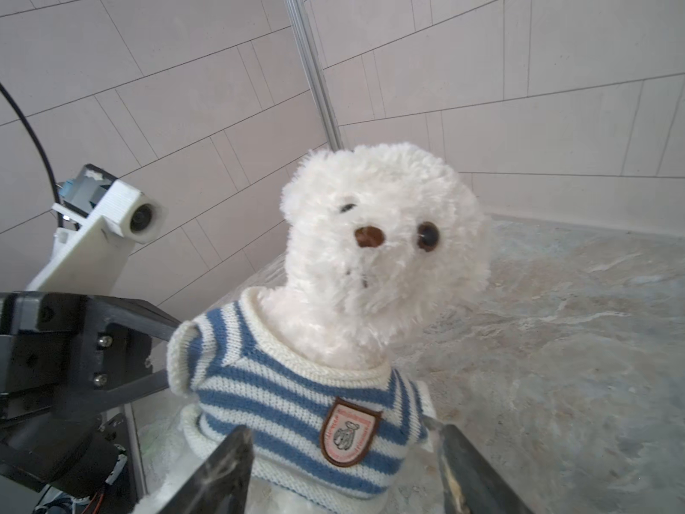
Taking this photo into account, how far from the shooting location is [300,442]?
0.493ft

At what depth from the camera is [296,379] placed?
0.519 ft

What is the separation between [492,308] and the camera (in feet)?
1.373

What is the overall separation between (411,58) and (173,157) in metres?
0.538

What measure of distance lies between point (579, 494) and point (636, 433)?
0.262 ft

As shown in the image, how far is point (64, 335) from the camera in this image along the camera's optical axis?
6.33 inches

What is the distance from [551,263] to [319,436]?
0.461m

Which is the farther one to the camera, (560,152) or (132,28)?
(132,28)

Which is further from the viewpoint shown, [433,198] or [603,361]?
[603,361]

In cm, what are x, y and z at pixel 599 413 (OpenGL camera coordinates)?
(25.6, -14.6, -28.0)

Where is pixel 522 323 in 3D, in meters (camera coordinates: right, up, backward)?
(0.242, -0.085, -0.385)

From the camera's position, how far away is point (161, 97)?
0.615m

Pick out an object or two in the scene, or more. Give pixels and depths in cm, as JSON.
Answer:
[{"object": "shield badge", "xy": [350, 434], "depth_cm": 15.1}]

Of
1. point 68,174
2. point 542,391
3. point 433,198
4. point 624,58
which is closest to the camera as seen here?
point 433,198

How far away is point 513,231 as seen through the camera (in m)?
0.542

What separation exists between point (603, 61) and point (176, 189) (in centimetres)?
77.7

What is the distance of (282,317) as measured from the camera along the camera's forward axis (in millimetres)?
173

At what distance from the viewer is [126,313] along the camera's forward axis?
0.561 feet
